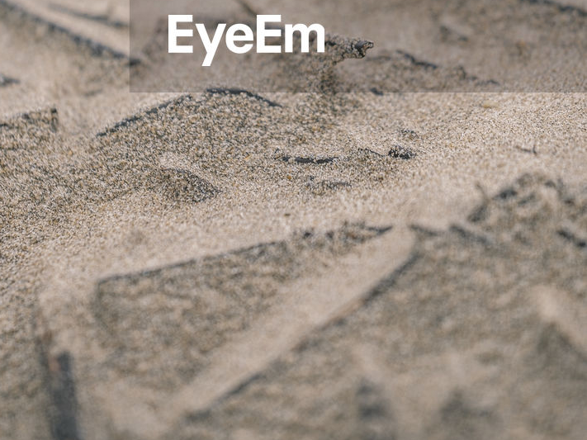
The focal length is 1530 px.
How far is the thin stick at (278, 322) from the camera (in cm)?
46.0
